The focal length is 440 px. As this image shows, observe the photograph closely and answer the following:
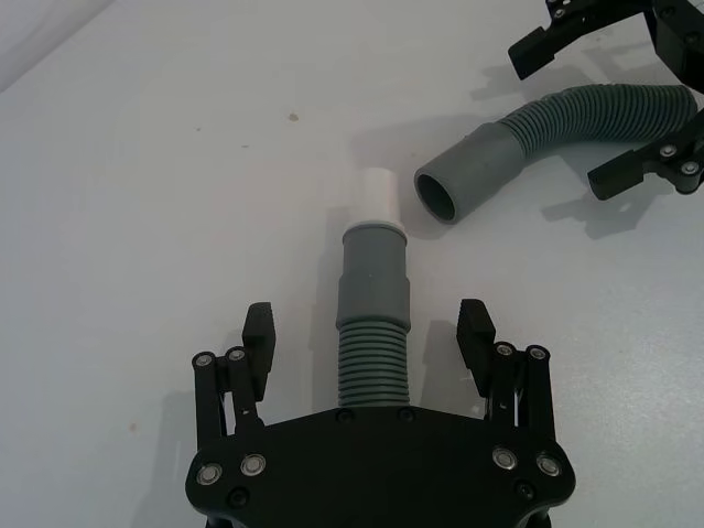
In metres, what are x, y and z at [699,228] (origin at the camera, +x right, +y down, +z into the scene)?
(0.142, -0.014, 0.177)

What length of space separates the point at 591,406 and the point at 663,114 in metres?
0.117

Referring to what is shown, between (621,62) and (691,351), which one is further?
(621,62)

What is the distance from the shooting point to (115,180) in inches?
6.13

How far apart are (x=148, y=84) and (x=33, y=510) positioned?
0.160 meters

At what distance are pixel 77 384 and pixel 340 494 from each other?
8.5cm

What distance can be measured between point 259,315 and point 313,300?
0.058 feet

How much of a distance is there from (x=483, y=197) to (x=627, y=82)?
13.9cm

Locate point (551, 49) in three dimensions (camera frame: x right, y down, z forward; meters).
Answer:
(0.084, -0.091, 0.182)

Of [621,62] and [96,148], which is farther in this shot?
[621,62]

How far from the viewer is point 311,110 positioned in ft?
0.615

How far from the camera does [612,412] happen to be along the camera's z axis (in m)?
0.131

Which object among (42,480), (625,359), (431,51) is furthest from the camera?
(431,51)

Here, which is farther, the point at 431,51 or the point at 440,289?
the point at 431,51

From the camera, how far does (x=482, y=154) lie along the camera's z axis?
6.00 inches

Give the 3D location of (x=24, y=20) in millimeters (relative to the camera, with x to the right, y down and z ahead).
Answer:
(-152, -113, 200)

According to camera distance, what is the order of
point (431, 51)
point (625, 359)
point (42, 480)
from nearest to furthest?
1. point (42, 480)
2. point (625, 359)
3. point (431, 51)

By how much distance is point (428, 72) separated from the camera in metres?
0.212

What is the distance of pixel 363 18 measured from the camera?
0.232 m

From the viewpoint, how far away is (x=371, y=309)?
0.133 meters

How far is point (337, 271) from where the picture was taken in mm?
146

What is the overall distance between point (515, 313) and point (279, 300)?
78 millimetres

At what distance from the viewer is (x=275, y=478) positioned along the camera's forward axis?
78 mm
